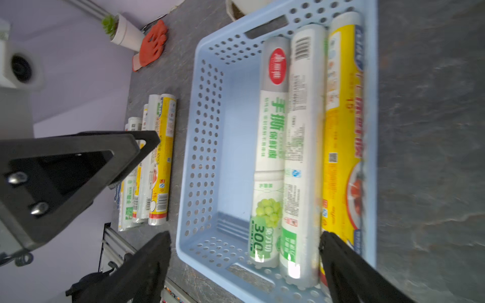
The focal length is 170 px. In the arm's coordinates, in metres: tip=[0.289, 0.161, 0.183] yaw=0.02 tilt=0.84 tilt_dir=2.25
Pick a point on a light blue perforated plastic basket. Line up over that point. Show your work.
Light blue perforated plastic basket: pixel (216, 199)
Spot straight below the gripper: (306, 210)
Offset right in the picture ≈ -0.182 m
Offset up in the picture ≈ -0.003 m
Picture right, in the arm's axes = (cos(yaw), sin(yaw)) = (cos(0.02), sin(0.02)) = (1.000, 0.020)
Picture up, in the arm's axes = (-sin(yaw), cos(yaw)) = (-0.020, 1.000)
Move = offset right × picture right + offset up × picture up = -0.182 × (1.000, 0.020) + (-0.003) × (-0.020, 1.000) = (-0.182, -0.007) m
Goal = tip + move = (0.289, 0.161) + (-0.182, -0.007) = (0.107, 0.154) m
Length of the move = √((-0.182)² + (-0.007)²) = 0.182 m
Lined up before the move (within 0.02 m)? 0.182 ≥ 0.02, so no
